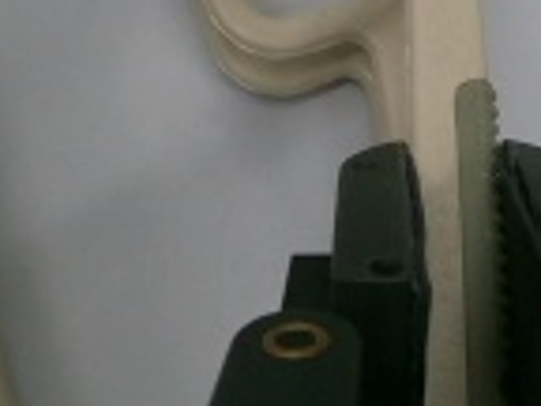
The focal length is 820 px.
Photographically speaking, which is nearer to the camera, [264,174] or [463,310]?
[463,310]

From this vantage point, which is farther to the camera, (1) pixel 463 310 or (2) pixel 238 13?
(2) pixel 238 13

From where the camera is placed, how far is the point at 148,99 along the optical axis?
143 mm

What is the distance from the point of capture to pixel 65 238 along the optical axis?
0.137 meters

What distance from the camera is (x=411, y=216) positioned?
0.271 feet

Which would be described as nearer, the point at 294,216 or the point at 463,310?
the point at 463,310

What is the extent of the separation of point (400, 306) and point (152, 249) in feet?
0.236

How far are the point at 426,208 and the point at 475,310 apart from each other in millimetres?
12

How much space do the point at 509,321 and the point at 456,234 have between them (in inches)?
0.43

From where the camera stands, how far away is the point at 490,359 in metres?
0.082

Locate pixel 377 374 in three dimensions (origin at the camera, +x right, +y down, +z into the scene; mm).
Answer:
(10, 15, 72)

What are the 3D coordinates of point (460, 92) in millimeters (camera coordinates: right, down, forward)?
(22, -13, 92)

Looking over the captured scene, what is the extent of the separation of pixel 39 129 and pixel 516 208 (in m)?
0.088

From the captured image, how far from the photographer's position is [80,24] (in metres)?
0.147

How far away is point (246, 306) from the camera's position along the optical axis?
134mm

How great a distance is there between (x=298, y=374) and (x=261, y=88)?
0.276 feet

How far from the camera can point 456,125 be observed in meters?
0.090

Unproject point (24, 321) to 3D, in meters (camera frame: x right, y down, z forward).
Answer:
(-0.038, 0.018, 0.134)

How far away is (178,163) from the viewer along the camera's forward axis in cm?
14.0

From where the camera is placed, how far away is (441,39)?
0.095m
